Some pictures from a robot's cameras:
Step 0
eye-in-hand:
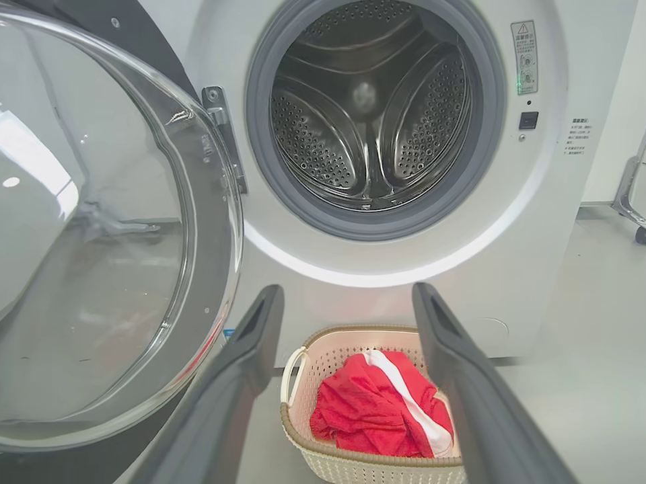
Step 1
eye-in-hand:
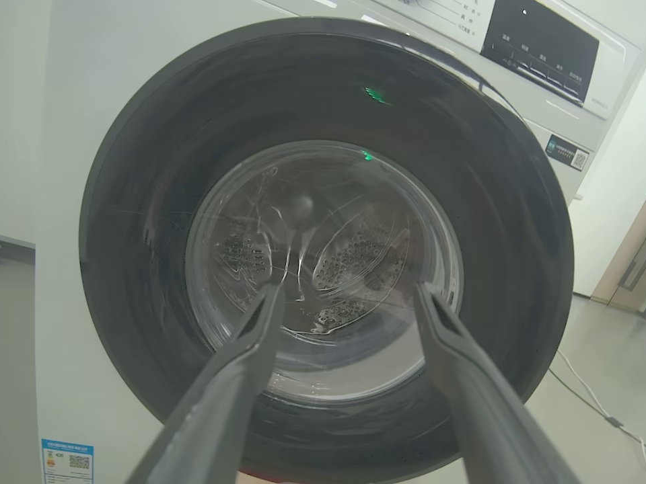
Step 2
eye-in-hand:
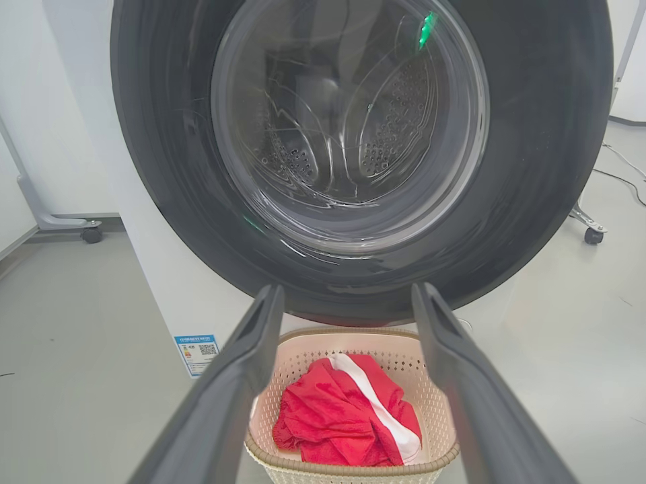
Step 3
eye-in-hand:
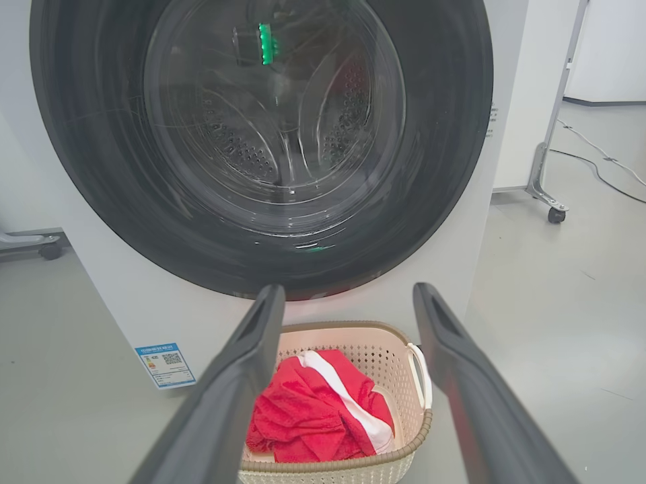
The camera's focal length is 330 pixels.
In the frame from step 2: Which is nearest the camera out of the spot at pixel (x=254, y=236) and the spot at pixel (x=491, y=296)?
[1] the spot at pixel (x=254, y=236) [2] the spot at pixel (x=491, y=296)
1
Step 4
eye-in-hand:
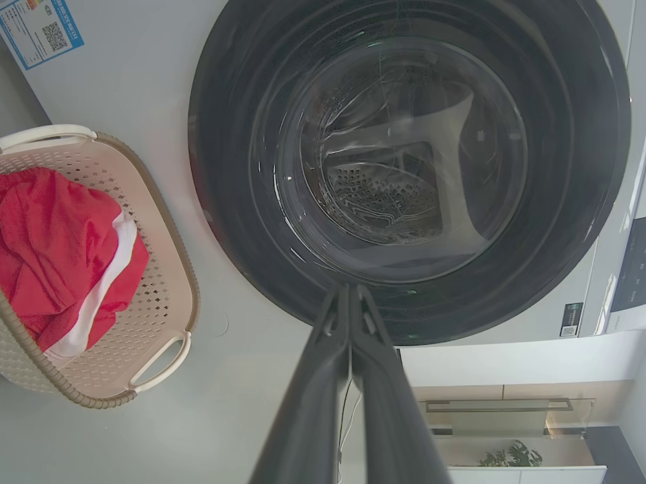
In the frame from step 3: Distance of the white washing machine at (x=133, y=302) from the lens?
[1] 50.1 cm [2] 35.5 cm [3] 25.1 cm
1
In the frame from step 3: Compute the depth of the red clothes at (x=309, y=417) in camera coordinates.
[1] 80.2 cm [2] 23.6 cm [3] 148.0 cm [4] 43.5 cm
4
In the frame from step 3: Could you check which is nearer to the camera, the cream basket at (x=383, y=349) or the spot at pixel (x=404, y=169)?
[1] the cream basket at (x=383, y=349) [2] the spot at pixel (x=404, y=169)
2
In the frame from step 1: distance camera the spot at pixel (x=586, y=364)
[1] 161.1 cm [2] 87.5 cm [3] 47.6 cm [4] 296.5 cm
1
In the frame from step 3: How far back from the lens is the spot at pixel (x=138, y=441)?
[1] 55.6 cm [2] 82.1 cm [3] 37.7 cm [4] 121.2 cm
1
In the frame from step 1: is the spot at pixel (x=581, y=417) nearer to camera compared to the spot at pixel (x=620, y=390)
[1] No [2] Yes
2
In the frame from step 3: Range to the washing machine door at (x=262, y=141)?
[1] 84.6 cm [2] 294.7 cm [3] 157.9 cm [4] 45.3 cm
4
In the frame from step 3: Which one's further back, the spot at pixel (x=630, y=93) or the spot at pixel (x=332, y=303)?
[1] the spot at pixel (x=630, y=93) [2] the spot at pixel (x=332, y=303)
1
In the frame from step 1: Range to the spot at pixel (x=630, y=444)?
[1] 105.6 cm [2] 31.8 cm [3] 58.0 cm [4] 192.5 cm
1
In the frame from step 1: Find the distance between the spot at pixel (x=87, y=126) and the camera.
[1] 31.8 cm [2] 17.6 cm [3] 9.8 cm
1
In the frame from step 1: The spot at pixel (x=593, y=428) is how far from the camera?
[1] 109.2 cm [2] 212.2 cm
1
